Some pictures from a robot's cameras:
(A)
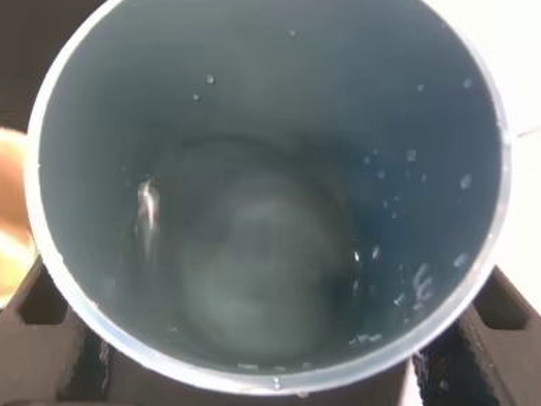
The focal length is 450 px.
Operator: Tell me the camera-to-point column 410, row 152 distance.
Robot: 0.114 m
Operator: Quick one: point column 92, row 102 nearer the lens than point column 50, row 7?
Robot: Yes
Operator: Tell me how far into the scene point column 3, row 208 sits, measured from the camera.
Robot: 0.259 m
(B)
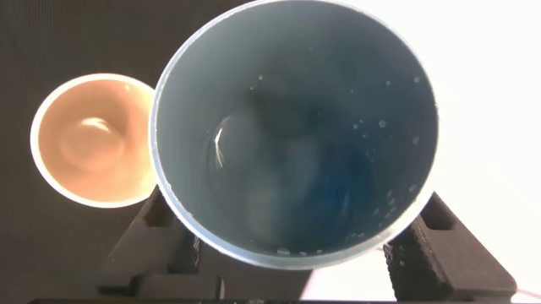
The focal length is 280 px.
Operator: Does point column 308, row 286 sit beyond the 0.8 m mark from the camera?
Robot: No
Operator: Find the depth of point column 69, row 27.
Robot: 0.228 m
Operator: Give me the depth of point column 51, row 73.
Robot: 0.221 m
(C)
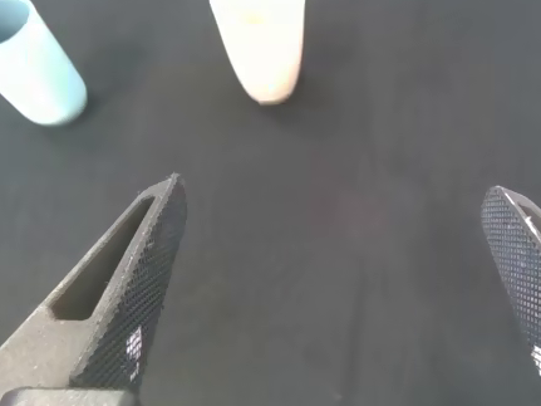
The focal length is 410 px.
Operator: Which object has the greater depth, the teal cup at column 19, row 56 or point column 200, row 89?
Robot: Point column 200, row 89
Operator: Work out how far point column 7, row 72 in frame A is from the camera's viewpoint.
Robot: 0.297 m
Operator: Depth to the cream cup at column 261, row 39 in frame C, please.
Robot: 0.338 m
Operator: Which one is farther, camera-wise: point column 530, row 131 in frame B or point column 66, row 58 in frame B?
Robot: Point column 530, row 131 in frame B
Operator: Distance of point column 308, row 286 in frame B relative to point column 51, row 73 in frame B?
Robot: 0.406 m
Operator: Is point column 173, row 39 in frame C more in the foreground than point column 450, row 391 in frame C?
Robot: No
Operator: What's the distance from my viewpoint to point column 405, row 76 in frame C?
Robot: 0.421 m
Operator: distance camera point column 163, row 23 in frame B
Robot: 0.279 m
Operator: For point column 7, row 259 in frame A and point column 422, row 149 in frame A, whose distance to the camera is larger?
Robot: Point column 7, row 259 in frame A
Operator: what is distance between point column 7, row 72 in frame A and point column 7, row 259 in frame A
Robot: 0.131 m
